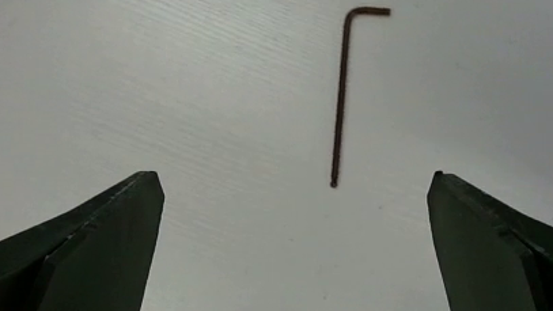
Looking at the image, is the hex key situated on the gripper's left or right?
right
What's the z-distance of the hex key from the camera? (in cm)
37.0
